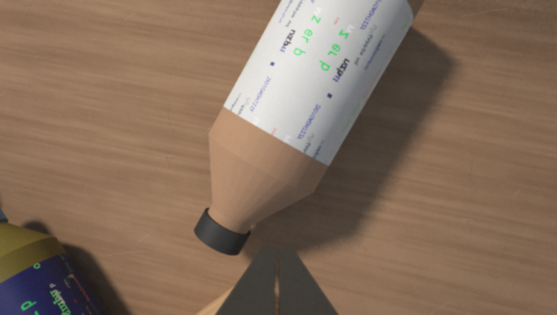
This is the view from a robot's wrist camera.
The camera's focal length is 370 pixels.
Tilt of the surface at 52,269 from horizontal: 81 degrees
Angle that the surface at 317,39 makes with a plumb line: 90 degrees
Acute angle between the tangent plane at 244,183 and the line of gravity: 59 degrees
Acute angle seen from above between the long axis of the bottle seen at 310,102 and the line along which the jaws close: 60 degrees
